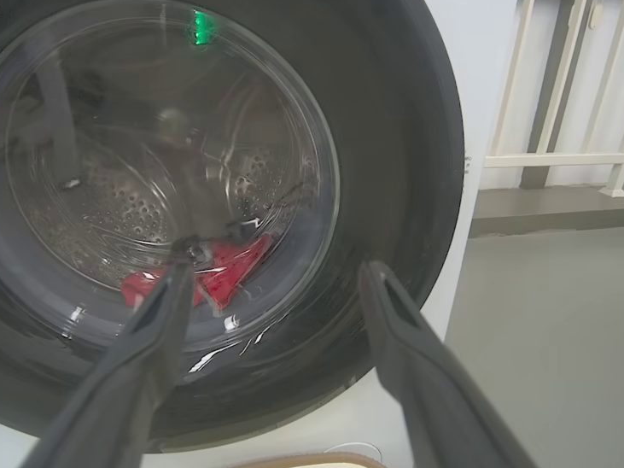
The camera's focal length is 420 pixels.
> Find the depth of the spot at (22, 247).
35.0 cm
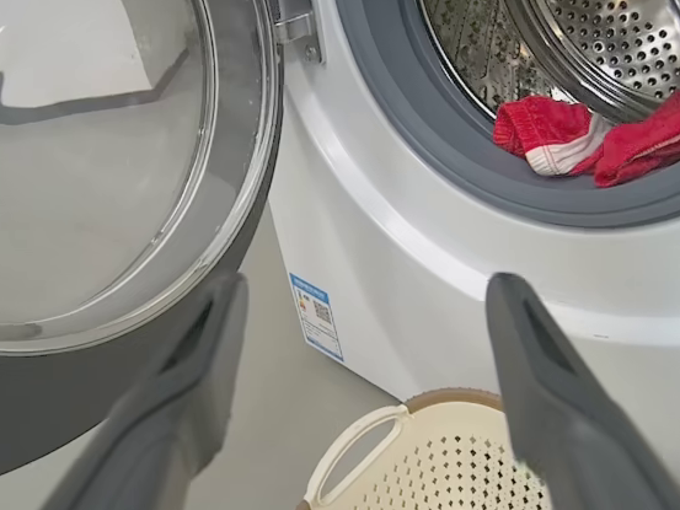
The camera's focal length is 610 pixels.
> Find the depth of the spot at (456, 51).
50.6 cm
